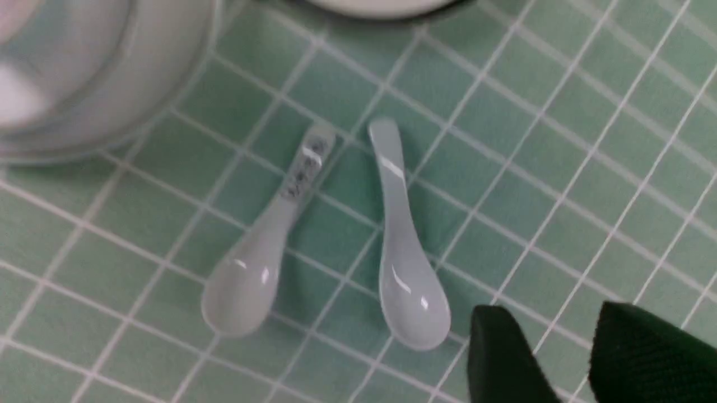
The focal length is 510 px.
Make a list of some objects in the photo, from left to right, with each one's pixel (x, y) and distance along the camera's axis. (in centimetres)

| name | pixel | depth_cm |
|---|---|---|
| white bowl | [53, 53] | 25.8 |
| white plate | [172, 41] | 26.4 |
| white ceramic spoon | [240, 293] | 28.3 |
| white ceramic spoon | [415, 308] | 30.1 |

